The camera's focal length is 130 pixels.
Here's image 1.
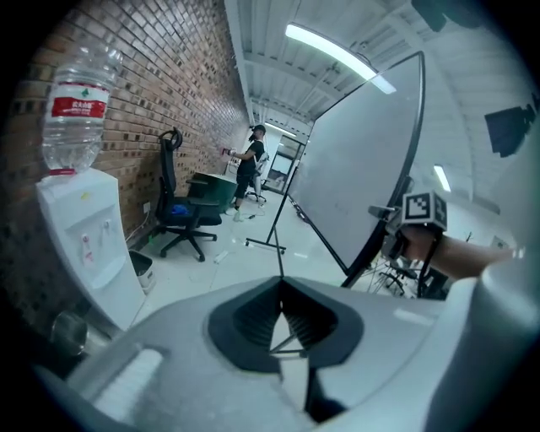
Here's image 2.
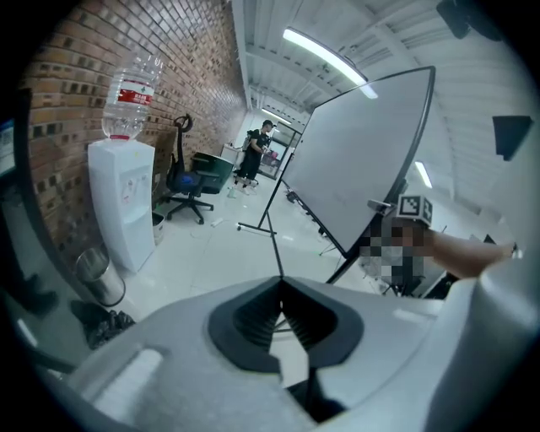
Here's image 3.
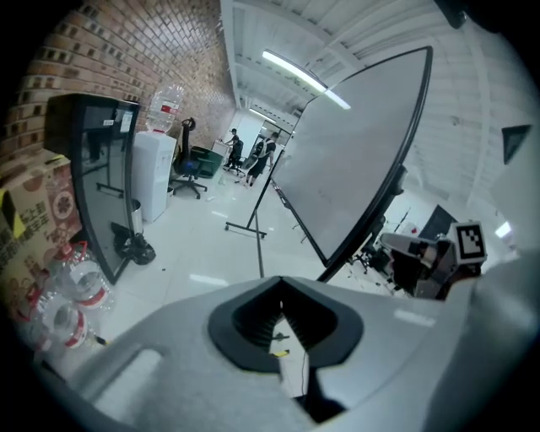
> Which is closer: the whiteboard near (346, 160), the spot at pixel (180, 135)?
whiteboard near (346, 160)
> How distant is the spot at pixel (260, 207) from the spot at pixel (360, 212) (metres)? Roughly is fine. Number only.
2.3
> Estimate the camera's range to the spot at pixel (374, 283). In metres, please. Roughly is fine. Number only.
1.8
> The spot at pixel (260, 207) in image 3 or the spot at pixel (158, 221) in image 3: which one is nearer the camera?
spot at pixel (158, 221) in image 3
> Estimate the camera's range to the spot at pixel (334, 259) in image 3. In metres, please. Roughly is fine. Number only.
0.3
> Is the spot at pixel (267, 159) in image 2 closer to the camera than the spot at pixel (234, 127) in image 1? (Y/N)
N
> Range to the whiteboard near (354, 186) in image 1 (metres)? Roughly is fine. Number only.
0.4
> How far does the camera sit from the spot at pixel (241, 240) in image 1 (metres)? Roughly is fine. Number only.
1.6
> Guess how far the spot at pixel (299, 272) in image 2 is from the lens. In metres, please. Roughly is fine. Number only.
1.4
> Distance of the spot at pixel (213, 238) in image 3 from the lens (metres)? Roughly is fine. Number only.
1.3
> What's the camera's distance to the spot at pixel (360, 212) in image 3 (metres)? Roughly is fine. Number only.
0.3
